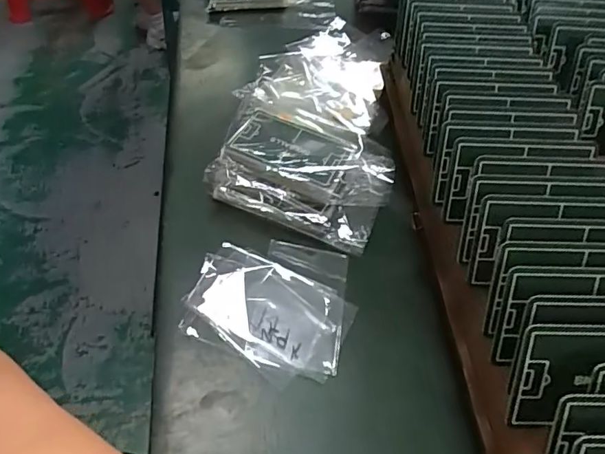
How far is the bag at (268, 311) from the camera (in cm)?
32.2
